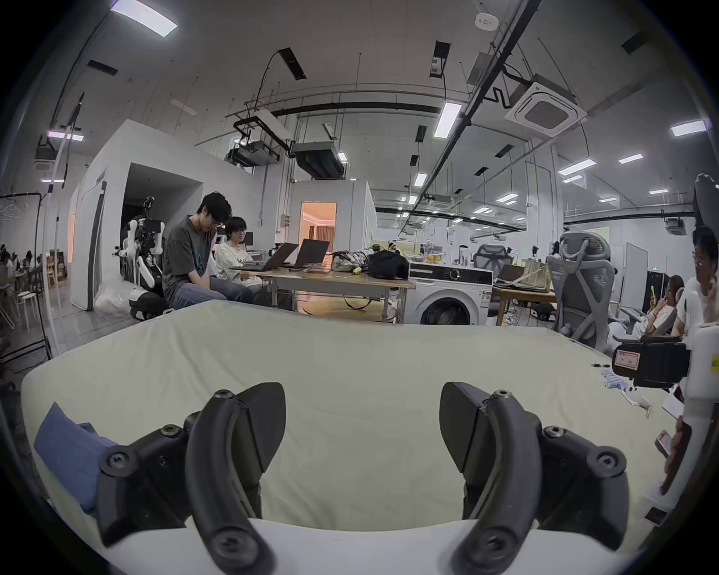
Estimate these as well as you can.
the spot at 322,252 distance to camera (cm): 159
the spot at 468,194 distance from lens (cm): 768
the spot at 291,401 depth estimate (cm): 37
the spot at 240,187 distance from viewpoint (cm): 480
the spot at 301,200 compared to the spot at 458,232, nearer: spot at 301,200
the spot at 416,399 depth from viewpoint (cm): 41
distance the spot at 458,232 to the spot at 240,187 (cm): 771
